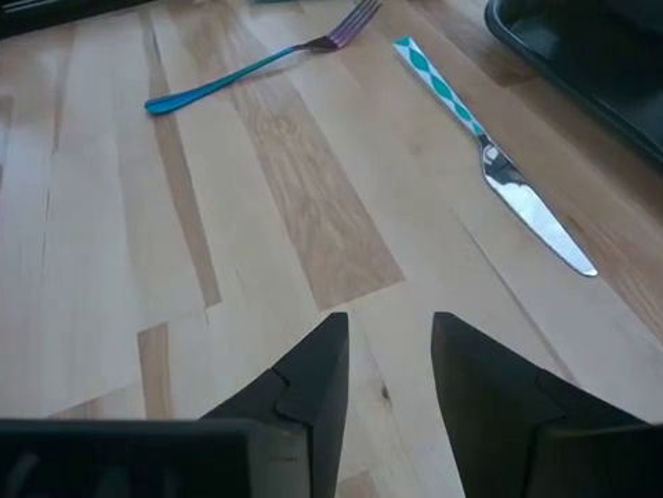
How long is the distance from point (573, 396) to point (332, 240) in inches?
7.20

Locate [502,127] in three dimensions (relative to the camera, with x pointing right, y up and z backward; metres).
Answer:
(0.109, 0.077, -0.282)

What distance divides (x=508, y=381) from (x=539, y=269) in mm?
165

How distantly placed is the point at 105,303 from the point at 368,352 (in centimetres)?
13.7

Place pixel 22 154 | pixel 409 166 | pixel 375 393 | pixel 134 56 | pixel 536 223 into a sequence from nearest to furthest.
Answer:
1. pixel 375 393
2. pixel 536 223
3. pixel 409 166
4. pixel 22 154
5. pixel 134 56

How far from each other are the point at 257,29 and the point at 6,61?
8.84 inches

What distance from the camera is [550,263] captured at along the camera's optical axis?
0.714 ft

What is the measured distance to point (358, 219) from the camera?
248mm

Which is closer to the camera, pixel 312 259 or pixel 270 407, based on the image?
pixel 270 407

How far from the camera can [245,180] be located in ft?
0.912

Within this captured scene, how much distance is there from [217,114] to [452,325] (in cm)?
27.4

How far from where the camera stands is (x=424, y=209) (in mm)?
247

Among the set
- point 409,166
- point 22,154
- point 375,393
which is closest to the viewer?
point 375,393

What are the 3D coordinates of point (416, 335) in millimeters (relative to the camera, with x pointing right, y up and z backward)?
(39, -39, -203)

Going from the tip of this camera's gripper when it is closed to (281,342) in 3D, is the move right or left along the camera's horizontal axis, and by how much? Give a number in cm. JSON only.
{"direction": "left", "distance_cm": 3.8}

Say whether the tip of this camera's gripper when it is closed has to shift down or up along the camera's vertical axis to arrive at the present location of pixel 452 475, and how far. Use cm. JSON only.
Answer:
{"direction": "down", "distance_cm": 6.6}

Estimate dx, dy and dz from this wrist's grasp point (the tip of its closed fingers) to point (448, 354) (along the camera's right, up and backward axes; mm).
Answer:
(9, -2, 18)

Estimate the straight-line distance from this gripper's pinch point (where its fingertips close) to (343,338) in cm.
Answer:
2.3

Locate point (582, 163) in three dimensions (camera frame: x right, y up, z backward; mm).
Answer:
(147, 50, -256)

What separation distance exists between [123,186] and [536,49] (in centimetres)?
30.5

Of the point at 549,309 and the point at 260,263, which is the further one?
the point at 260,263

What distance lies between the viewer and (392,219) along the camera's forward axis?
0.246m

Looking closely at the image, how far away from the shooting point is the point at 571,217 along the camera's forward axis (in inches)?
9.17

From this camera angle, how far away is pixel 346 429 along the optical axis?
0.180m

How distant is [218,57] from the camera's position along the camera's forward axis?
0.370 m

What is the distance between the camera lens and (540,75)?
289 mm
